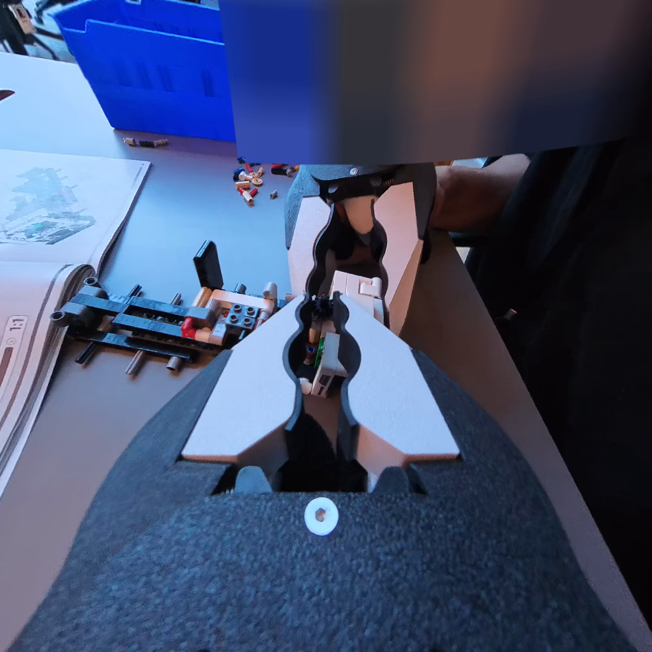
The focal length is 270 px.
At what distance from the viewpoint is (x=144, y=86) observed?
328 mm

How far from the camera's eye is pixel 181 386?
18.0 centimetres

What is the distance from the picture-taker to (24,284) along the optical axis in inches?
7.13

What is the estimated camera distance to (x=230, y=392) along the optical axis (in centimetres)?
8.0

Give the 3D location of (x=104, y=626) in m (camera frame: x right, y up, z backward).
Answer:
(-0.031, -0.042, -0.038)

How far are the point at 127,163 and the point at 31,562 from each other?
1.206ft

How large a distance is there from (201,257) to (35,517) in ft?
0.495

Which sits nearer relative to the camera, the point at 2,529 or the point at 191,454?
the point at 191,454

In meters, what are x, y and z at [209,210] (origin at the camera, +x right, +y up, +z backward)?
(-0.126, 0.124, -0.294)

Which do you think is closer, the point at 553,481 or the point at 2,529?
the point at 2,529

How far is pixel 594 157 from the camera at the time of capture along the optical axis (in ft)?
0.655

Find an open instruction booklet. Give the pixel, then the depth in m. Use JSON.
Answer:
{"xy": [53, 211], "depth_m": 0.254}

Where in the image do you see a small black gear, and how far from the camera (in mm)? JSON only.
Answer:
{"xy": [320, 307], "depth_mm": 155}

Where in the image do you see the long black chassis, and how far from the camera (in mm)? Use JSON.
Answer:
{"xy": [141, 317], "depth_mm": 191}

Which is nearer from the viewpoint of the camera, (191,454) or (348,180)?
(191,454)

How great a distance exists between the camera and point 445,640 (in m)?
0.037

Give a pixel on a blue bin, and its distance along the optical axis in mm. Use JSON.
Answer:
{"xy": [159, 70], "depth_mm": 316}

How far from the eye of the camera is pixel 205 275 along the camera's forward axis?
0.538ft

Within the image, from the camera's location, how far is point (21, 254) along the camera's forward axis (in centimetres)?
21.5

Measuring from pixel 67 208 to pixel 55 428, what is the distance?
21.9 centimetres

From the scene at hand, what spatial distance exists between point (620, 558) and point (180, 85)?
598 millimetres
